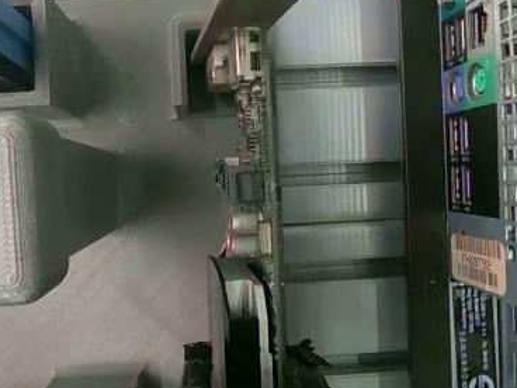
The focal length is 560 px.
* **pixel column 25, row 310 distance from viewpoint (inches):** 8.5
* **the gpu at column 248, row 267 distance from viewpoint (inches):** 6.0
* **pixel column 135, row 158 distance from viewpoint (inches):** 8.6
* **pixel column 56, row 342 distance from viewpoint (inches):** 8.5
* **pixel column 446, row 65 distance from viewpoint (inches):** 8.2
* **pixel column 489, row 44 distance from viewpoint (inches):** 7.1
